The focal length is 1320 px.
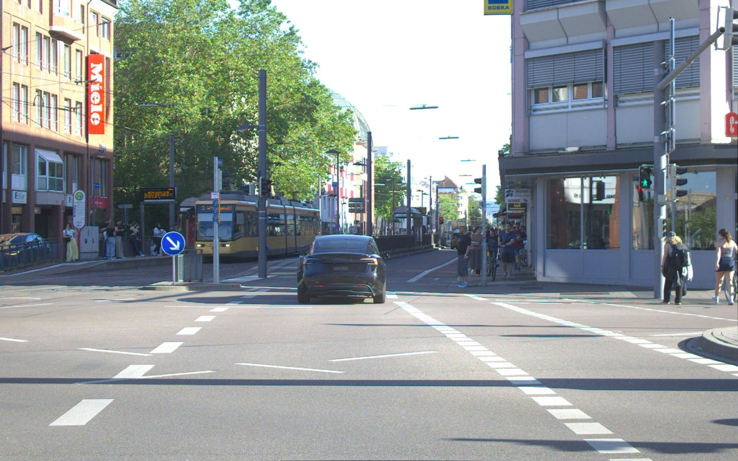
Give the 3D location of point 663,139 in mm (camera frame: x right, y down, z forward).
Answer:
(8007, -2309, 35514)

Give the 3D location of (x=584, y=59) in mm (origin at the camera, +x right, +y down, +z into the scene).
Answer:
(6206, -4703, 37439)

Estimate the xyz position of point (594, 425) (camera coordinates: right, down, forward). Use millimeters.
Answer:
(1675, 1456, 9681)

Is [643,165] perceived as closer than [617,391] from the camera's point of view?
No

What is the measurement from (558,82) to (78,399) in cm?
2845

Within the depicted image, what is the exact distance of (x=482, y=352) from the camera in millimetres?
15850

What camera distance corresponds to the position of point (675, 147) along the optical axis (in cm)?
3159

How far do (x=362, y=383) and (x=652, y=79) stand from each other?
24.9m

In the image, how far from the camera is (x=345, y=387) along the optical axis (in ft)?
39.7

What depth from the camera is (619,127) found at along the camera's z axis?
36610 millimetres

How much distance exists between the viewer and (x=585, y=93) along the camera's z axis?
37779 millimetres

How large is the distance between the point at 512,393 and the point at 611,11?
87.0 feet

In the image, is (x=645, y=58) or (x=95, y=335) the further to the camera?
(x=645, y=58)

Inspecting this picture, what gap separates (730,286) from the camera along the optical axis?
96.7ft

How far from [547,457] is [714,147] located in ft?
88.5

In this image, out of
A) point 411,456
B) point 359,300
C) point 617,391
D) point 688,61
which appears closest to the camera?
point 411,456

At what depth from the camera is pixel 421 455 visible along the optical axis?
329 inches

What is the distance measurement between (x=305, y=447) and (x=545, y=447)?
5.19 feet

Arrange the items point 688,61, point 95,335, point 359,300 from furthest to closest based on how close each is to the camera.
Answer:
point 688,61 → point 359,300 → point 95,335

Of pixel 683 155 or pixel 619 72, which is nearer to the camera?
pixel 683 155

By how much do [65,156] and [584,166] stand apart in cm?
4816

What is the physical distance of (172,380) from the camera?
42.9 ft

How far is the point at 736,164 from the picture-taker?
3338cm
